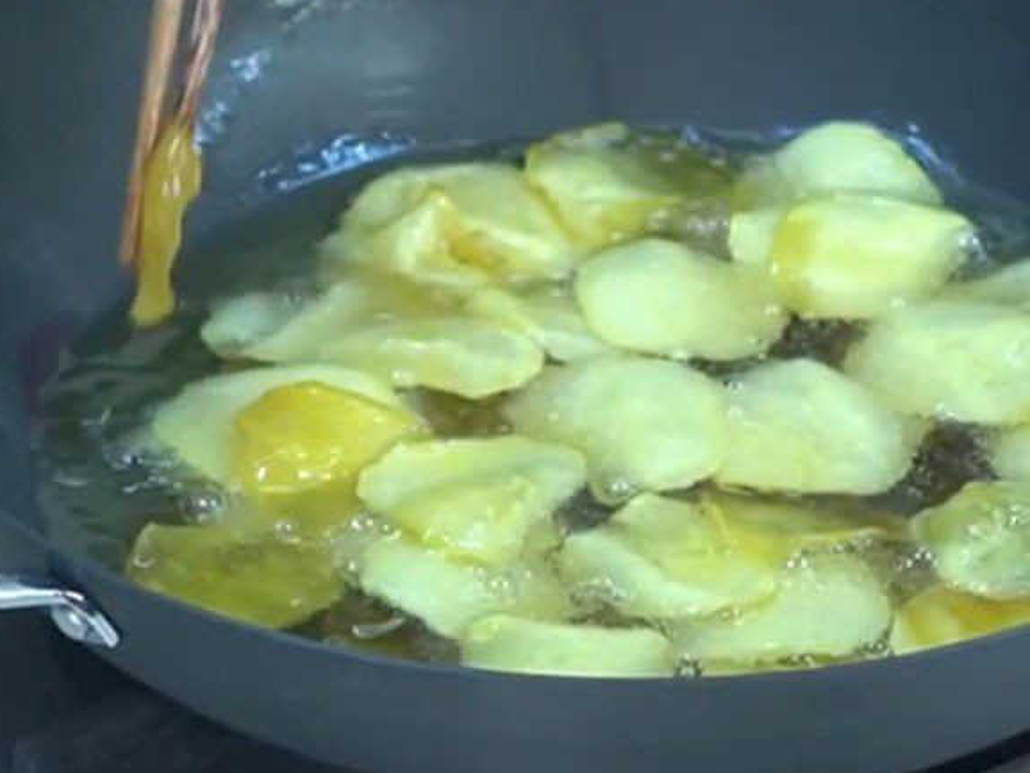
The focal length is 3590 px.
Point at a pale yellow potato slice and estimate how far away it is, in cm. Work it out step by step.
Location: (227, 400)
Edge pixels: (156, 436), (388, 386)
Apparent span = √((388 - 156)² + (436 - 386)²) = 237 px
Actual span ≈ 7.3 cm
Depth = focal length · actual span / apparent span = 3590 · 7.3 / 237 = 110.6 cm
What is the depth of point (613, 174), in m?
1.23
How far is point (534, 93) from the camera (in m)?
1.28
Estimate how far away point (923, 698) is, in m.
0.83
